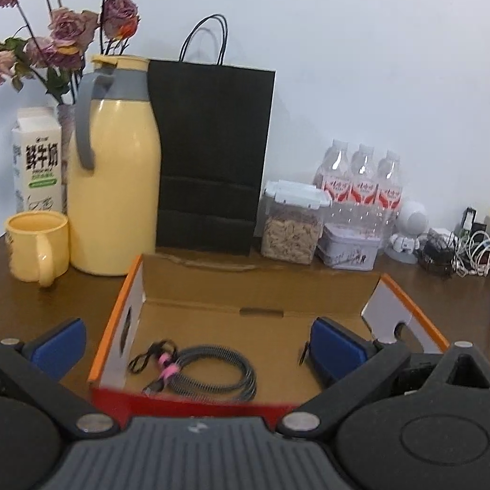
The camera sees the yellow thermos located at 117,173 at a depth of 45.3cm.
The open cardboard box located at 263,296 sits 43.8cm from the camera.
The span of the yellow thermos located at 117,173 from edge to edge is 13.2cm.
